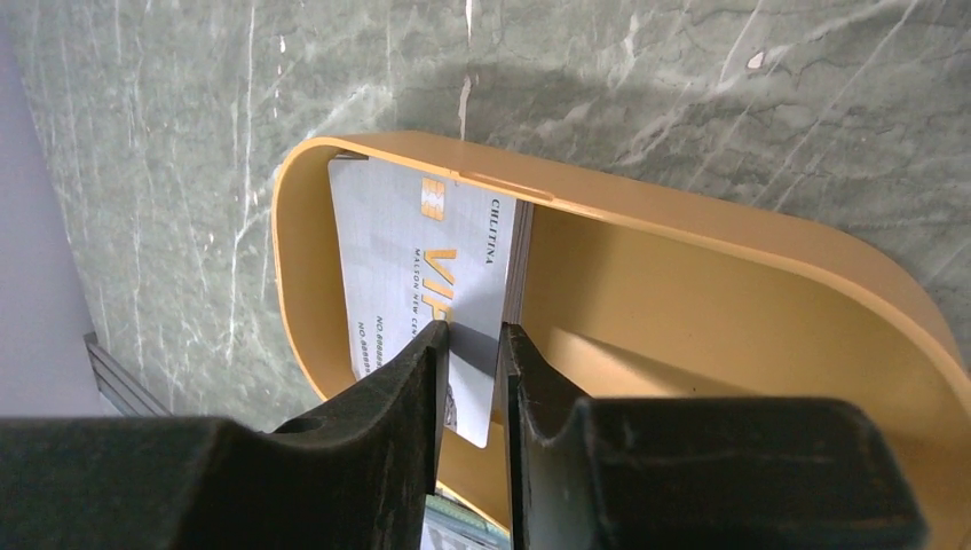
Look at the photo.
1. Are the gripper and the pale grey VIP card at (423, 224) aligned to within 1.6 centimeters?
No
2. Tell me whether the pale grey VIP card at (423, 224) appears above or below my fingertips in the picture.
Above
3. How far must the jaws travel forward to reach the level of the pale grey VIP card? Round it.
Approximately 2 centimeters
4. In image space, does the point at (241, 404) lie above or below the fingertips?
Below
